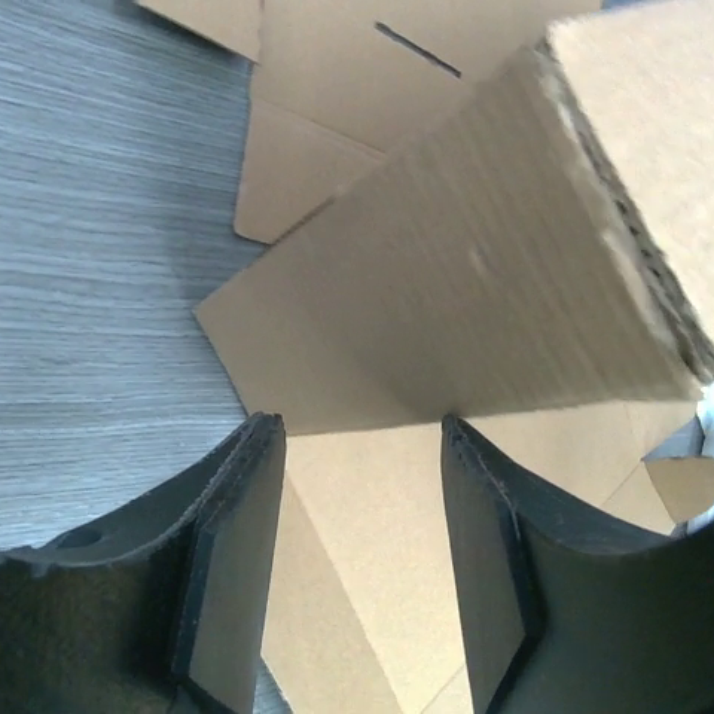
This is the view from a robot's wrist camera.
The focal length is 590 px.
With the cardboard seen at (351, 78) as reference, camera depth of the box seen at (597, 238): closer.
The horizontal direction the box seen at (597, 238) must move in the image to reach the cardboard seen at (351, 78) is left.
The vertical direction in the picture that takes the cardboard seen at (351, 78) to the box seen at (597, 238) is down.
